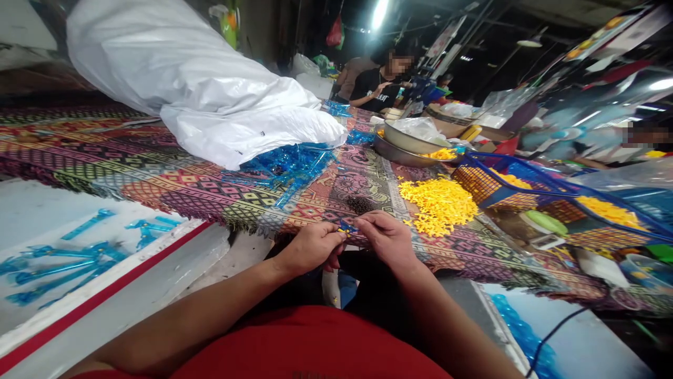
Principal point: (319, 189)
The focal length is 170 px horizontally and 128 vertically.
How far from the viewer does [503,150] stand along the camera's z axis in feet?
2.208

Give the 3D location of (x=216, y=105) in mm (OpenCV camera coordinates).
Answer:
(-225, -243, 363)

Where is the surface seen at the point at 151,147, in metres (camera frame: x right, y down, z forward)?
(-0.422, -0.138, 0.419)

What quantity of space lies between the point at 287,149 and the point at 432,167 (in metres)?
0.622

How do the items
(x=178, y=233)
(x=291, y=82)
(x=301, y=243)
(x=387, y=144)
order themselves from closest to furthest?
(x=301, y=243) → (x=178, y=233) → (x=291, y=82) → (x=387, y=144)

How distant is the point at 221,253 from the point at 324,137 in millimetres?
821

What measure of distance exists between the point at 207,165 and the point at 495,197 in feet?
2.678

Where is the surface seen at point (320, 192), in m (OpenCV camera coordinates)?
(0.004, 0.011, 0.424)

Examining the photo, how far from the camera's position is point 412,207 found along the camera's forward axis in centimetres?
46.2

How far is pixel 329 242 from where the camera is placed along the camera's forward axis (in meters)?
0.233

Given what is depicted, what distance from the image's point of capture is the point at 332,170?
1.696 feet

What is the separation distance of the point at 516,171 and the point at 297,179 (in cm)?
80.6

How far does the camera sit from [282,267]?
0.205 meters

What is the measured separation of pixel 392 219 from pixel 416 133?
0.524m

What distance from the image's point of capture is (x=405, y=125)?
0.567 meters

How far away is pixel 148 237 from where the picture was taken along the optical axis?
0.523 meters

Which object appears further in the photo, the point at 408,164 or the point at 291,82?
the point at 408,164

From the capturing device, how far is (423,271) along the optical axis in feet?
0.765

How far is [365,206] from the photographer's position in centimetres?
40.5

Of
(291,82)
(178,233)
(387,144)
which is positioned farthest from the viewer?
(387,144)

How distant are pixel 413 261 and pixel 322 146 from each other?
47.9 cm

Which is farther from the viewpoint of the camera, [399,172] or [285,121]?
[399,172]

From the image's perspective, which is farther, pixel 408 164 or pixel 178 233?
pixel 408 164
